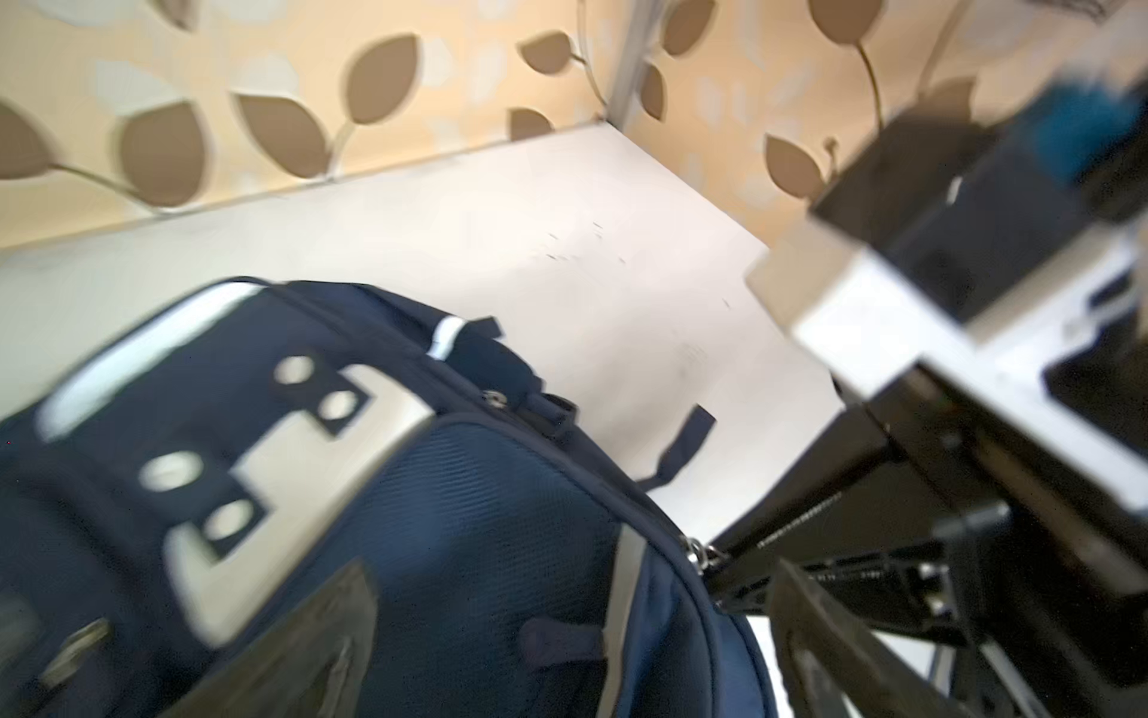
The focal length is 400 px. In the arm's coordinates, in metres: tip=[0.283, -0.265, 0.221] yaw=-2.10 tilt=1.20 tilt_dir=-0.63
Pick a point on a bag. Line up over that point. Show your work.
Bag: pixel (308, 442)
Spot straight below the gripper: (491, 672)
Gap right in the image ≈ -0.115 m
Gap up in the image ≈ 0.081 m
Image right, in the arm's axes = (cos(yaw), sin(yaw)) = (cos(-2.10), sin(-2.10)) = (-0.505, -0.863)
Image up, in the arm's axes = (-sin(yaw), cos(yaw)) = (0.863, -0.505)
Move = gap right × image right + gap up × image up = -0.115 × (-0.505, -0.863) + 0.081 × (0.863, -0.505) = (0.128, 0.058) m
New position = tip + move = (0.283, -0.265) + (0.128, 0.058) = (0.411, -0.207) m
Length of the move = √(0.128² + 0.058²) = 0.141 m
Lined up before moving (within 0.02 m)? 0.141 ≥ 0.02, so no
